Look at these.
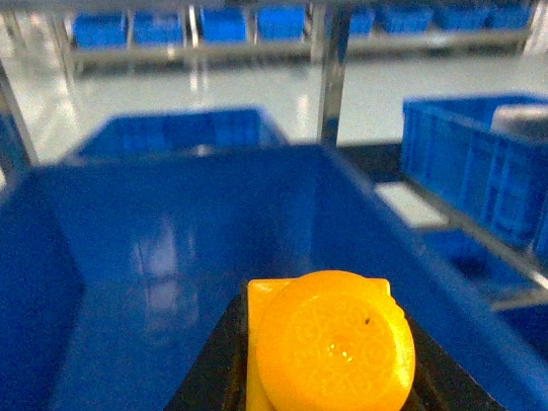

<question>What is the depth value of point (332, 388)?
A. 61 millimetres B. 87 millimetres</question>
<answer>A</answer>
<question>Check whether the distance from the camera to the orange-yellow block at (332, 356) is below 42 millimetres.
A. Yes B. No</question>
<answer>B</answer>
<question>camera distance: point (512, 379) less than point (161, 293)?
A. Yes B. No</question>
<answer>A</answer>
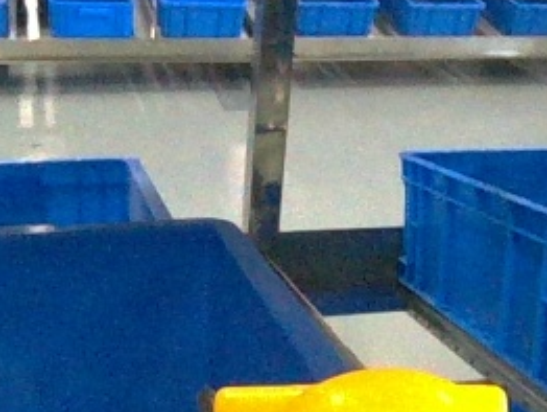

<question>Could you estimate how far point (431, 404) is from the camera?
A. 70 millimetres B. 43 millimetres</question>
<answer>A</answer>
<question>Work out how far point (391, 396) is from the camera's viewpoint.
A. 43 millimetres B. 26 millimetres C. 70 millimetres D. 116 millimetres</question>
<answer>C</answer>
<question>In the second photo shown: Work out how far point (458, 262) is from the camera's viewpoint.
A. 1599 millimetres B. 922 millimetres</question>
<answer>B</answer>
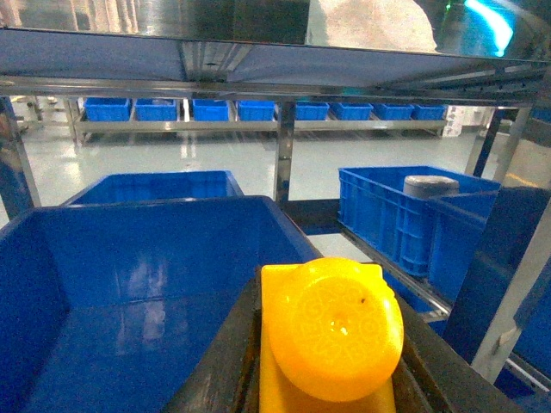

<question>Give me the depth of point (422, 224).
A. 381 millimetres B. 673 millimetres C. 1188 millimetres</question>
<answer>B</answer>
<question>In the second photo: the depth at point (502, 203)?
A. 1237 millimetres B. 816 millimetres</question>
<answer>B</answer>
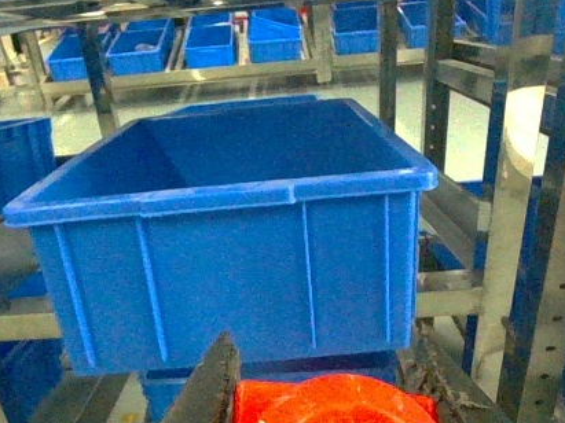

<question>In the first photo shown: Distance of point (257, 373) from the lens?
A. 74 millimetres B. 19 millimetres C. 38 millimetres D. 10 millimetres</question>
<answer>A</answer>
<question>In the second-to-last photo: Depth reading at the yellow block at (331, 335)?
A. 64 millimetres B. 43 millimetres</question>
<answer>A</answer>
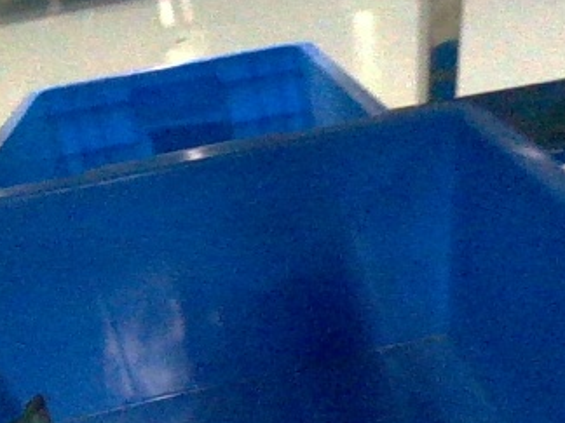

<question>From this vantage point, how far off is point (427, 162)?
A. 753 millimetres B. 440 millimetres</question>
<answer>B</answer>
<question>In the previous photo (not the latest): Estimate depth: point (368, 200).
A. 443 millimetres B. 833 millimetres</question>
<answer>A</answer>
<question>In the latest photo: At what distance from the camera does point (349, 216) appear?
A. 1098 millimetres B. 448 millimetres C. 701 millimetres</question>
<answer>B</answer>
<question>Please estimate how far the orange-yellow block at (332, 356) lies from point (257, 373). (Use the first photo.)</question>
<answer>18 millimetres</answer>
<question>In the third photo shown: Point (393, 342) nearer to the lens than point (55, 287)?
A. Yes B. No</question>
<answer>A</answer>
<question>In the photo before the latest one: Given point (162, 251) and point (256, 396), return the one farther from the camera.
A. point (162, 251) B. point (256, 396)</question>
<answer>A</answer>
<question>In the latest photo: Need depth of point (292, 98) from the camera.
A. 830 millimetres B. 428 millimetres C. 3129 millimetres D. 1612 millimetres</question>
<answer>A</answer>
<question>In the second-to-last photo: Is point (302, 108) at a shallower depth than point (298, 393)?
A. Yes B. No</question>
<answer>B</answer>
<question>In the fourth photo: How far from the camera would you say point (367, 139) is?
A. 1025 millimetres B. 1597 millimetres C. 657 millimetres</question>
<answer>C</answer>
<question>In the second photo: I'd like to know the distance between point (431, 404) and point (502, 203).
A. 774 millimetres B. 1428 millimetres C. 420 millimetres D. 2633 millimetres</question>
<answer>A</answer>
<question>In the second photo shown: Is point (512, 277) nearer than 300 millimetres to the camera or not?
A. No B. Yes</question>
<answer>A</answer>
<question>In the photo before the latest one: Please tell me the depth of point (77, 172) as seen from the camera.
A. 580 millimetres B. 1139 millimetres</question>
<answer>A</answer>
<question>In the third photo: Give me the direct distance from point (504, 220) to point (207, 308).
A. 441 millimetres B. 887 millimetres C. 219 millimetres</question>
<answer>A</answer>
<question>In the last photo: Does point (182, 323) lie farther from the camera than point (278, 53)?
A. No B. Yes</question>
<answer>A</answer>
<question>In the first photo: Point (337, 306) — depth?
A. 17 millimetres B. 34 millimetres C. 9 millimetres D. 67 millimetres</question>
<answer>D</answer>
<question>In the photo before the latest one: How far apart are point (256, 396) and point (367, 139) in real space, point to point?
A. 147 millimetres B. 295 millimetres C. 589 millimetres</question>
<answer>C</answer>
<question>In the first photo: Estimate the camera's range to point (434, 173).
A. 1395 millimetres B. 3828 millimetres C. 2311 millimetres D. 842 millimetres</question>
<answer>D</answer>
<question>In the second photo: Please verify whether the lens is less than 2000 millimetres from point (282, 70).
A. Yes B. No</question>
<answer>A</answer>
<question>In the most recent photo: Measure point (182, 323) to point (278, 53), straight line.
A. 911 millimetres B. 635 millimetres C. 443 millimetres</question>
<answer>C</answer>
